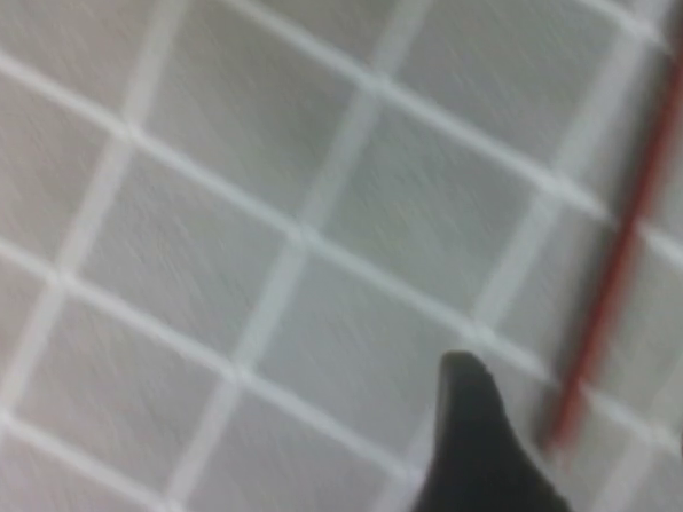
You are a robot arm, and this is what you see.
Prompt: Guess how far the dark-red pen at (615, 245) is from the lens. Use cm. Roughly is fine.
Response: Approximately 17 centimeters.

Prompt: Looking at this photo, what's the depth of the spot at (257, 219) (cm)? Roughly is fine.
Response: It's 17 centimeters away.

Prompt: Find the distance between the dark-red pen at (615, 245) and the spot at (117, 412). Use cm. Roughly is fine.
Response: roughly 13 centimeters

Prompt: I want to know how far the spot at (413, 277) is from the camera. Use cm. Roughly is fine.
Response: 17 centimeters.

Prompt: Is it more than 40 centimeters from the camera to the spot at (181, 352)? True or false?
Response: False

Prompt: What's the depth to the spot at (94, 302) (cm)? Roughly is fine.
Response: Somewhere near 17 centimeters.

